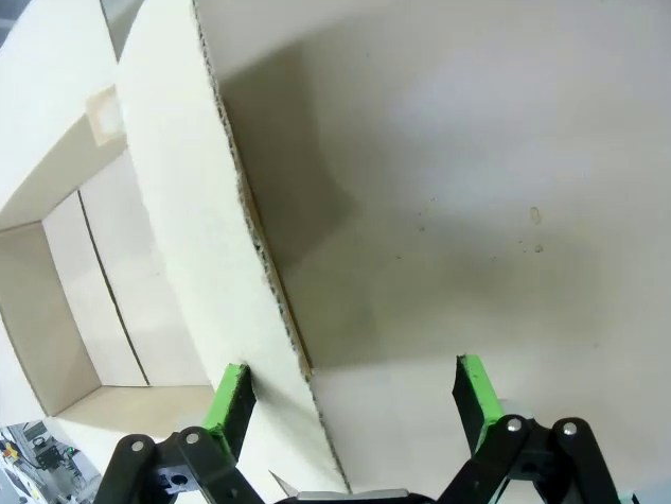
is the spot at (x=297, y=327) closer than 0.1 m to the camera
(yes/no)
No
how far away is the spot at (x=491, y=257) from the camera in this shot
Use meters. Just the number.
0.242
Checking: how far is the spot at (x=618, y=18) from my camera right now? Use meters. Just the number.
0.168
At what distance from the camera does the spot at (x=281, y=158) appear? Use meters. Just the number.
0.276
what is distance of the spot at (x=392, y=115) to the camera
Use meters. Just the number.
0.242
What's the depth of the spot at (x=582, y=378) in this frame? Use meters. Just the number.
0.236
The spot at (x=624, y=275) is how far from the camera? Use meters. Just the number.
0.210
